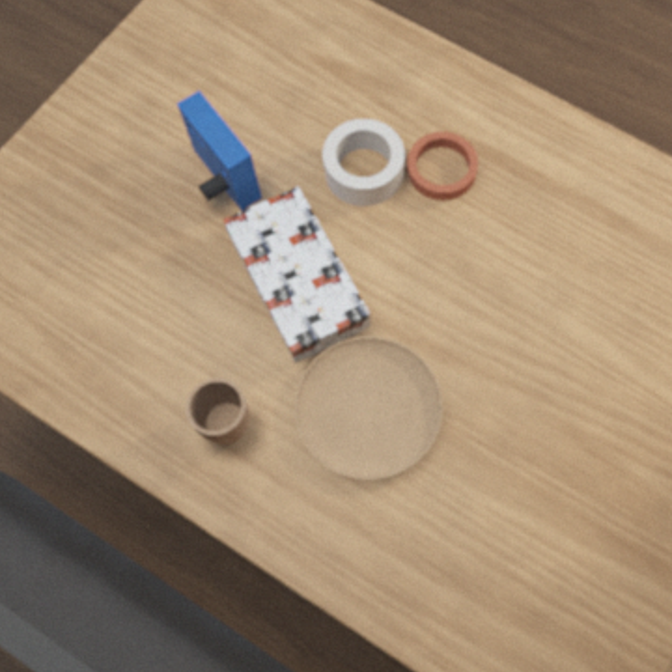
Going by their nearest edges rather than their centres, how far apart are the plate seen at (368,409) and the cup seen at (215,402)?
5.5 cm
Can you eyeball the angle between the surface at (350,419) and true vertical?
90 deg
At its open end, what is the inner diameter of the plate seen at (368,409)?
17.9 cm
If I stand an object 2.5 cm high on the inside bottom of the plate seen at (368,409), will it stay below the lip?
no
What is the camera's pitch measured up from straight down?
21 deg
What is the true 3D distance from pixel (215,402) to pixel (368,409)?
19.1 cm
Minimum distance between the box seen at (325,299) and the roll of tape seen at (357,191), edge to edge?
4.6 cm
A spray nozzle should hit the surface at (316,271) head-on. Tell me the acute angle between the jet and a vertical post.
0 deg
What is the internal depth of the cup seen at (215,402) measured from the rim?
7.2 cm
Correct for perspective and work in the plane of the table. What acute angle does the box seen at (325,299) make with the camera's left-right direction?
63 deg
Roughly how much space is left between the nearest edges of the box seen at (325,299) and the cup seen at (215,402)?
8.0 cm
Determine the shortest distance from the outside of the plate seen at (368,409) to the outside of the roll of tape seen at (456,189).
22.2 cm
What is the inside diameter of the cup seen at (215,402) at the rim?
6.0 cm
